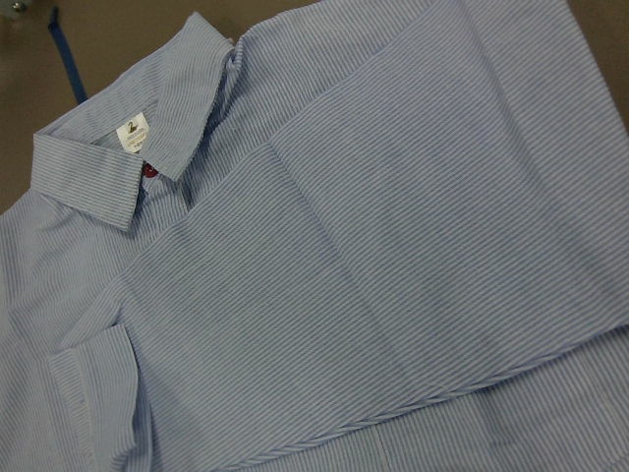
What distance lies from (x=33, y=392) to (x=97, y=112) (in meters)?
0.21

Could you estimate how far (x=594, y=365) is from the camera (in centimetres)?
21.8

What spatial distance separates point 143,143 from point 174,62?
6.0 centimetres

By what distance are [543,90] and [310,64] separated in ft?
0.45

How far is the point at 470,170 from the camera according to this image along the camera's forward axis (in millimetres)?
250

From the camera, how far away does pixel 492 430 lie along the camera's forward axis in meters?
0.22

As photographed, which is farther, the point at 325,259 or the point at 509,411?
the point at 325,259

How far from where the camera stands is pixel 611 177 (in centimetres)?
21.8

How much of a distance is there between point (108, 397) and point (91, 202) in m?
0.14

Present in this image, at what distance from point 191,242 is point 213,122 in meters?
0.08

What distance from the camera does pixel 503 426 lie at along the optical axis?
220 mm

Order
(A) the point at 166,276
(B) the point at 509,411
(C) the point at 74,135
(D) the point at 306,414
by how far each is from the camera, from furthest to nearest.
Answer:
(C) the point at 74,135, (A) the point at 166,276, (D) the point at 306,414, (B) the point at 509,411

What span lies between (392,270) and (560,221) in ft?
0.29

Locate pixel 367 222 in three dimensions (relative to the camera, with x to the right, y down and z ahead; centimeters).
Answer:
(3.0, -0.7, 26.5)

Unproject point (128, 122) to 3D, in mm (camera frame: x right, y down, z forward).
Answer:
(-138, -83, 336)

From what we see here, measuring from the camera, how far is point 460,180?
25.1 centimetres

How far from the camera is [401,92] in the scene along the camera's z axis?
0.27 m

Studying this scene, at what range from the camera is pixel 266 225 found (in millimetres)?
287

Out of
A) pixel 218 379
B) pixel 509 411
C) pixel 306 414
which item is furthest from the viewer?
pixel 218 379

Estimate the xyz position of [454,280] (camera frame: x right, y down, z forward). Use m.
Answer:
(0.074, 0.025, 0.241)

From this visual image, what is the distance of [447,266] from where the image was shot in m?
0.24

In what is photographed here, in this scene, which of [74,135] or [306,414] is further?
[74,135]

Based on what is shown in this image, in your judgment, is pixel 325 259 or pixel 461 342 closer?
pixel 461 342
